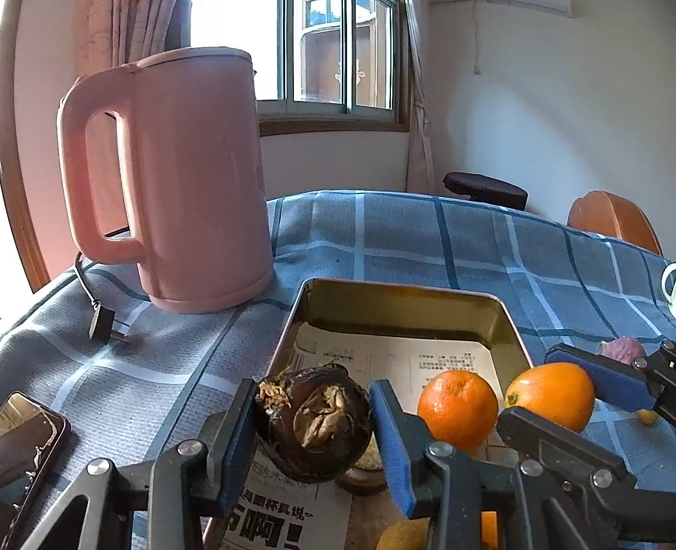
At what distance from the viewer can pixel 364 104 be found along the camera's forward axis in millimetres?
1933

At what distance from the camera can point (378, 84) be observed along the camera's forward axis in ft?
6.56

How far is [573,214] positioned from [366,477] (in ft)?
7.56

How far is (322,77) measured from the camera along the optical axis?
4.941 ft

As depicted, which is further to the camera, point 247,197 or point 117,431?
point 247,197

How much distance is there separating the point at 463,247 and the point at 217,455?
1.158 feet

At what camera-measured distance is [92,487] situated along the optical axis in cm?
4.5

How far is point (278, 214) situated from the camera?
395 mm

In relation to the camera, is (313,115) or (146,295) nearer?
(146,295)

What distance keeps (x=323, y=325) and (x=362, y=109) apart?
1935 millimetres

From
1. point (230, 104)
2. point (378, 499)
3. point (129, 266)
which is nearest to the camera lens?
point (378, 499)

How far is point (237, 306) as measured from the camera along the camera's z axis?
0.27 meters

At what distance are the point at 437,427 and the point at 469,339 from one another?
0.11 metres

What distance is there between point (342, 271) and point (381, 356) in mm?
123

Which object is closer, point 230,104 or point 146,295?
point 230,104

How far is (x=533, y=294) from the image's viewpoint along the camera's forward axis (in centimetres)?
30.5

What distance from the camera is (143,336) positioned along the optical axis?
0.22m

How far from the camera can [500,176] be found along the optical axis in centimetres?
225.9

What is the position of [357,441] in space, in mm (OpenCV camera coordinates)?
(7, 55, 94)

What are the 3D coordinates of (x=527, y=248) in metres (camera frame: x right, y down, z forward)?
(0.251, -0.040, 0.365)

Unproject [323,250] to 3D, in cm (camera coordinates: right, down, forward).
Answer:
(-1.6, -2.7, 35.3)

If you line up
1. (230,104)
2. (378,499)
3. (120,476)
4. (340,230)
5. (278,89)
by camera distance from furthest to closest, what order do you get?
(278,89), (340,230), (230,104), (378,499), (120,476)

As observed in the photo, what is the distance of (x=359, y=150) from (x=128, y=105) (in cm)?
175.1
